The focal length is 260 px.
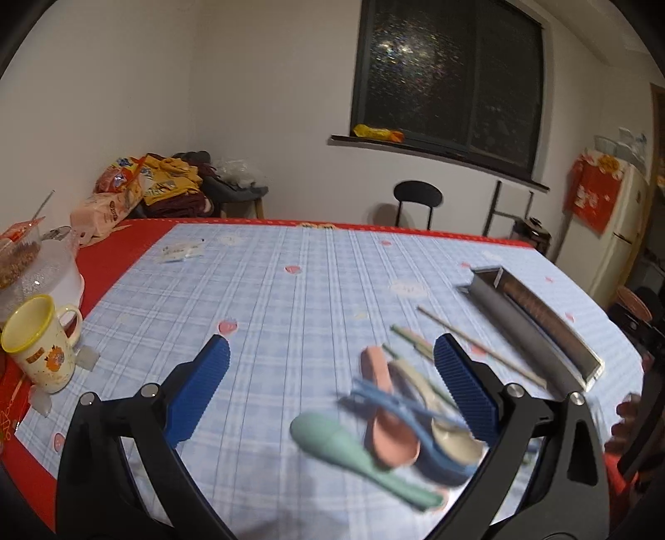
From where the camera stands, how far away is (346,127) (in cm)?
113.2

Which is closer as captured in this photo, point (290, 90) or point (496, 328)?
point (496, 328)

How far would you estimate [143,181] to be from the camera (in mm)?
622

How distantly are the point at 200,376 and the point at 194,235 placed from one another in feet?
1.65

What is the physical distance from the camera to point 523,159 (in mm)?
1349

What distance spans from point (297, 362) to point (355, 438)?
10.4 centimetres

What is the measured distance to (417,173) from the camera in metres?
1.26

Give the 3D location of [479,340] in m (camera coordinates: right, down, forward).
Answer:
(0.201, 0.101, 0.299)

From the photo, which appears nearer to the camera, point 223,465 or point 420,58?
point 223,465

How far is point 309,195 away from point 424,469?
4.163 feet

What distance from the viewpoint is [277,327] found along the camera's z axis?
299 mm

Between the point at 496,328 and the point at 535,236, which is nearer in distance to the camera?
the point at 496,328

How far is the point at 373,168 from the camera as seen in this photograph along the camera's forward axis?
1.24 meters

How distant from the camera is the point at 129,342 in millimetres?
233

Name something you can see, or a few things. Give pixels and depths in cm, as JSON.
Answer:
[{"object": "worktop", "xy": [270, 299], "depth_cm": 34.7}]

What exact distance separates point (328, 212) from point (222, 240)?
905mm

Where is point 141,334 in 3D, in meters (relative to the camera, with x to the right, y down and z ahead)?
(-0.241, 0.086, 0.248)

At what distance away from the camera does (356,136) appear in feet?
3.83
